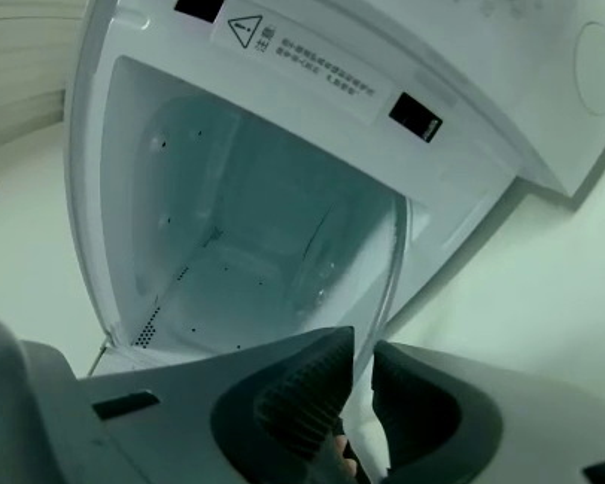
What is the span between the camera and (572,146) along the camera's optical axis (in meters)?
0.041

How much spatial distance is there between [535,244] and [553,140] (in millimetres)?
68

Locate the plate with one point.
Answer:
(394,255)

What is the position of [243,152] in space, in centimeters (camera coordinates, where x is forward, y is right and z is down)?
(35.2, -9.8, -13.9)

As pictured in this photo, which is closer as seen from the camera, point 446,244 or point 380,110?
point 380,110

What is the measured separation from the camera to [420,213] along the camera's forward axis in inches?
4.22

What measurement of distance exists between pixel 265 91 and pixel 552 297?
6.44 inches

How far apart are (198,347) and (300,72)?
31.7 centimetres

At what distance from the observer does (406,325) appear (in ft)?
0.548

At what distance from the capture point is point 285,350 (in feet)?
0.283

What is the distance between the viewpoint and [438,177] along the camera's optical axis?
92mm

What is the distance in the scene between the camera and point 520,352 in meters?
0.071

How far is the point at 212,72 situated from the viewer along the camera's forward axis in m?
0.083

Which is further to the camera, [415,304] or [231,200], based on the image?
[231,200]

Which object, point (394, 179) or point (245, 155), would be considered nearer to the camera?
point (394, 179)

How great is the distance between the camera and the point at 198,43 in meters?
0.076

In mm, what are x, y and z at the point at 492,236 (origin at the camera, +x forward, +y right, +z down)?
(115, 124, -2)

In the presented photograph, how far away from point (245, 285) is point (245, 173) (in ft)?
0.622
